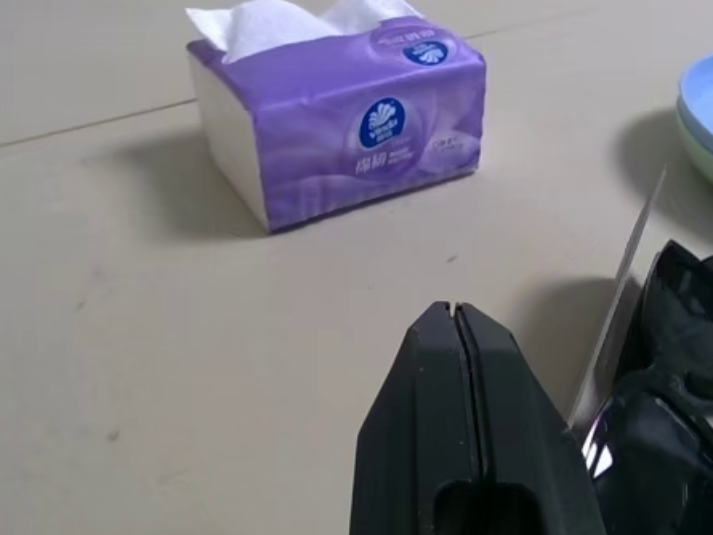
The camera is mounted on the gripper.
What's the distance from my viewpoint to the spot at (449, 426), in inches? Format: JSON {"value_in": 3.4}
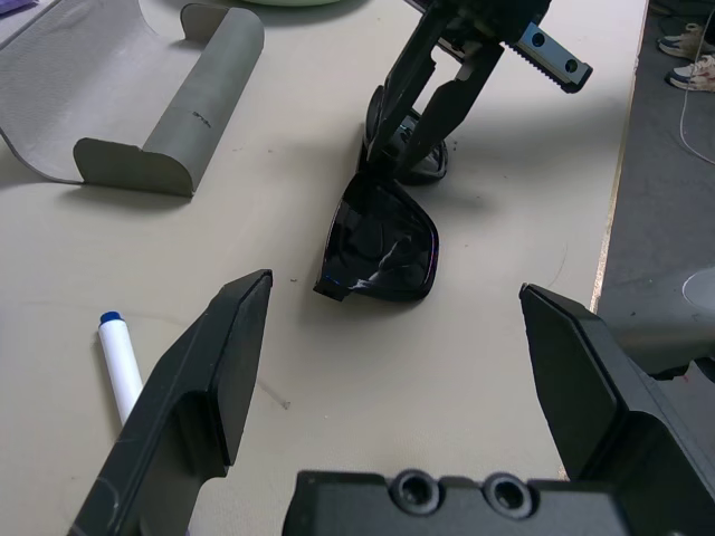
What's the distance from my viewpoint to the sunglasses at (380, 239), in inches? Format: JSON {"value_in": 8.0}
